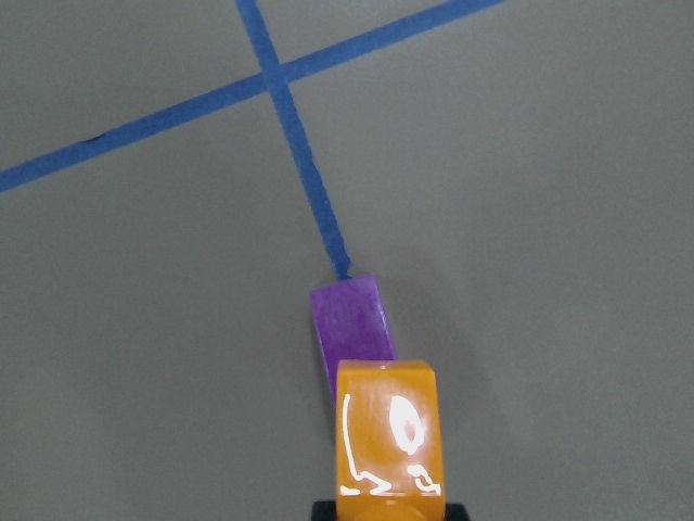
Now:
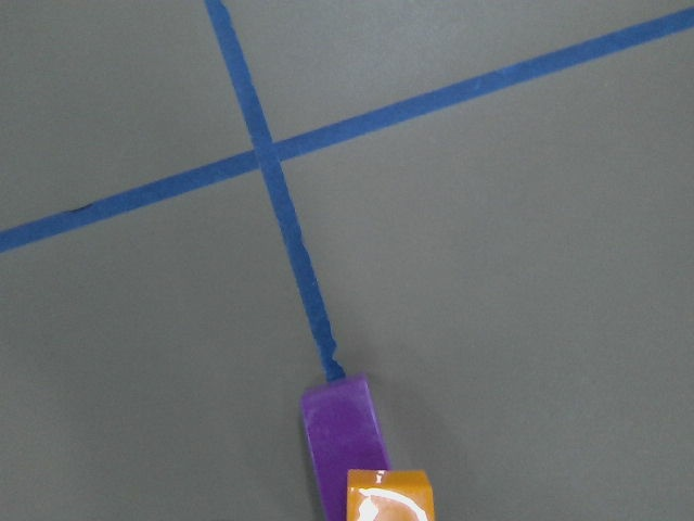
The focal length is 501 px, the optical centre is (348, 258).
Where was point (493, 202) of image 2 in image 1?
[503, 114]
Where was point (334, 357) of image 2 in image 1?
[348, 271]
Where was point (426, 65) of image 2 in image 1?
out of view
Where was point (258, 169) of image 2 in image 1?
[267, 92]
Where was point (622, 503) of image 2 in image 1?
[637, 405]
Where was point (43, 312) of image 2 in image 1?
[65, 240]
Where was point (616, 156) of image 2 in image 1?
[626, 63]
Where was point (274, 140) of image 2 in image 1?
[282, 62]
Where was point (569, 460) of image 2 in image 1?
[583, 366]
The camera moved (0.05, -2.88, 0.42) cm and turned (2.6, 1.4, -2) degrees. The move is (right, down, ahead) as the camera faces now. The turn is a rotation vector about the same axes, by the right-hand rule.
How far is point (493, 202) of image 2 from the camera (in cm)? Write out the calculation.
Same point in image 1: (503, 114)
Lens distortion: small
Without the rotation = (503, 114) rotated by (-2.6, -1.4, 2) degrees = (492, 144)
Parallax in y = 144 - 202 = -58 px
Pixels from centre = 144 - 258 = -114 px
Depth = (focal length · move down - pixels from centre · move ahead) / parallax = (501 · (-2.88) - (-114) · 0.42) / (-58) = (-1442.88 - (-47.88)) / (-58) = -1395 / (-58) = 24.1 cm
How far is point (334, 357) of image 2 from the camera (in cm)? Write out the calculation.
Same point in image 1: (348, 271)
Lens distortion: small
Without the rotation = (348, 271) rotated by (-2.6, -1.4, 2) degrees = (335, 294)
Parallax in y = 294 - 357 = -63 px
Pixels from centre = 294 - 258 = 36 px
Depth = (focal length · move down - pixels from centre · move ahead) / parallax = (501 · (-2.88) - 36 · 0.42) / (-63) = (-1442.88 - 15.12) / (-63) = -1458 / (-63) = 23.1 cm
